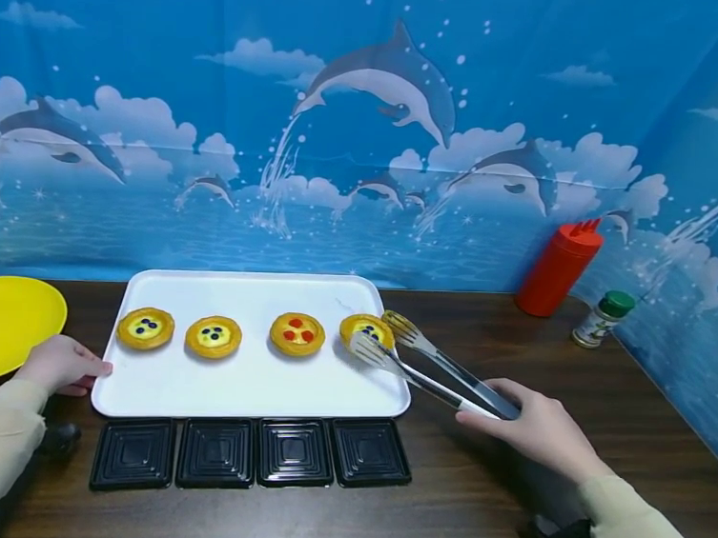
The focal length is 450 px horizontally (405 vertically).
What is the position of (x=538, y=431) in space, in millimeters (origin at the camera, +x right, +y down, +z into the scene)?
(171, 177, 483)

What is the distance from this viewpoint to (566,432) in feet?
1.58

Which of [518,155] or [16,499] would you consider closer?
[16,499]

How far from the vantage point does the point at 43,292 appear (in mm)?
554

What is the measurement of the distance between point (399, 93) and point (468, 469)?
0.47 m

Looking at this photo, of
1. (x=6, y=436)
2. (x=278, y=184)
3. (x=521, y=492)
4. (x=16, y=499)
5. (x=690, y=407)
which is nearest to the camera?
(x=6, y=436)

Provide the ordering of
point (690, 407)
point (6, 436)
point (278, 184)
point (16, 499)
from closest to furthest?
point (6, 436) → point (16, 499) → point (278, 184) → point (690, 407)

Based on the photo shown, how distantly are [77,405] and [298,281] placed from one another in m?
0.36

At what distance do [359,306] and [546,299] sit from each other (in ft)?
0.93

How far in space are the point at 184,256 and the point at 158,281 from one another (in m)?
0.06

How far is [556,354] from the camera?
0.70 m

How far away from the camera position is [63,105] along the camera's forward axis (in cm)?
45.1

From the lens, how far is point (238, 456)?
477 millimetres

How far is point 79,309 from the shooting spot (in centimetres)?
133.3

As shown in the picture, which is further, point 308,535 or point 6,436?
point 308,535

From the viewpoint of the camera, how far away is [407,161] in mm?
595

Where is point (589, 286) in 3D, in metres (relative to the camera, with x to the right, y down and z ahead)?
(0.366, 0.030, 0.807)

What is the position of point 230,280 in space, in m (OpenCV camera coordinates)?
(-0.197, 0.020, 0.669)

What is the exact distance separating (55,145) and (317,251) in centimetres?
38.4

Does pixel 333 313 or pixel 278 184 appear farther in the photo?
pixel 333 313

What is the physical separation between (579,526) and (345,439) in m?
0.22

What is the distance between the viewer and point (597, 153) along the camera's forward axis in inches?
24.94

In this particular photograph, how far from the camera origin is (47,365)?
41.2 cm
